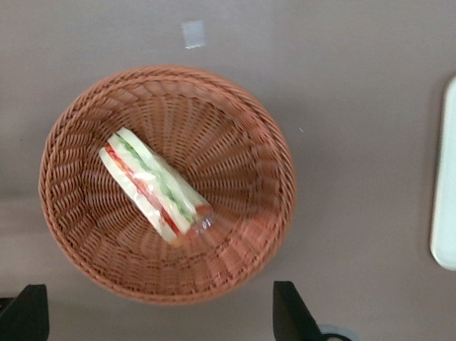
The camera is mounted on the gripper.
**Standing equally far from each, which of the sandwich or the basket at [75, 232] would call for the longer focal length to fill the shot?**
the sandwich

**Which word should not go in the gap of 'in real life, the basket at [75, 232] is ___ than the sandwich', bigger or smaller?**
smaller

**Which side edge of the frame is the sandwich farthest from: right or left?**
right

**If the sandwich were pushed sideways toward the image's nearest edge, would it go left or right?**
left

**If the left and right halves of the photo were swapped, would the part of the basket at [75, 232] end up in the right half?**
yes

